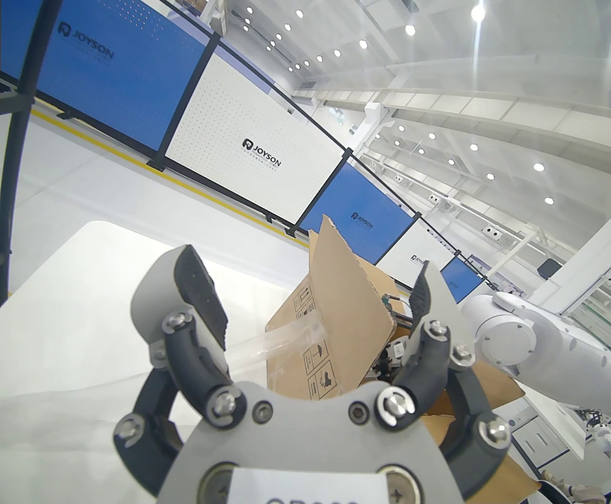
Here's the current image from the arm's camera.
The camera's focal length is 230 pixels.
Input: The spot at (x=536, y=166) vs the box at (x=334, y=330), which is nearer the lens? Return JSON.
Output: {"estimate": "box at (x=334, y=330)"}
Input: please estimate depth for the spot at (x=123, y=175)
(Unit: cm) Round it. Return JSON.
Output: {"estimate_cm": 159}
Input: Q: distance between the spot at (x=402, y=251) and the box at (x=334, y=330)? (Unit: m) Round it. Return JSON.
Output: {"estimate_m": 3.46}
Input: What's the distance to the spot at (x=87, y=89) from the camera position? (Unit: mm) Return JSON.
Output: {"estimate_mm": 1566}
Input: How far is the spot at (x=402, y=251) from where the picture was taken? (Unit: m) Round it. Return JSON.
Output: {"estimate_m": 3.47}
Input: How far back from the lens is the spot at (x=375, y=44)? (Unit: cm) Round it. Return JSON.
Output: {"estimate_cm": 762}
